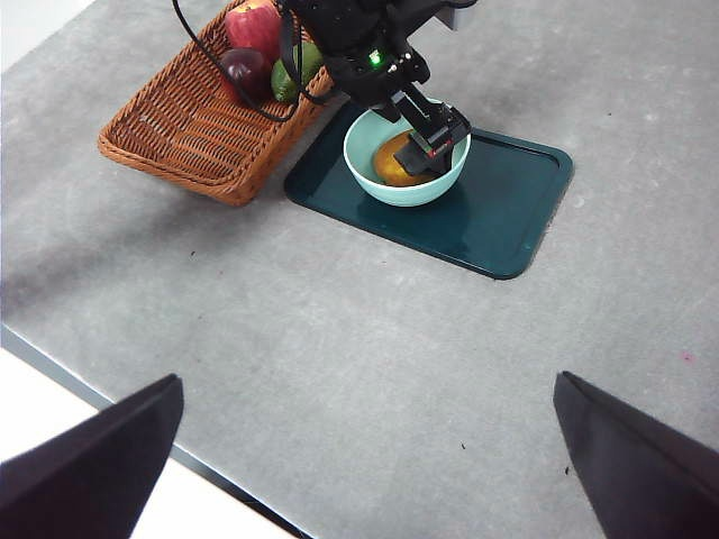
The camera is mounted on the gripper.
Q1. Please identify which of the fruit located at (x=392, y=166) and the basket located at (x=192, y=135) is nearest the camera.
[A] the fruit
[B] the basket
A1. [A]

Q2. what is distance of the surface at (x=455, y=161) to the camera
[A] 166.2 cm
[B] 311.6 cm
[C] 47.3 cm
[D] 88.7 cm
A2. [C]

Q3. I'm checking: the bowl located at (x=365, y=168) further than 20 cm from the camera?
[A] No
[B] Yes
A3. [B]

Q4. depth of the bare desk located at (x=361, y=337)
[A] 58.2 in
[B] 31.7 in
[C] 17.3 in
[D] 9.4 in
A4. [C]

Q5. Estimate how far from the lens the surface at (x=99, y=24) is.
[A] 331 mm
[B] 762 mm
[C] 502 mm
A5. [B]

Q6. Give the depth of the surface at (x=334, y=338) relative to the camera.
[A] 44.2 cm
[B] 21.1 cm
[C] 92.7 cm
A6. [A]

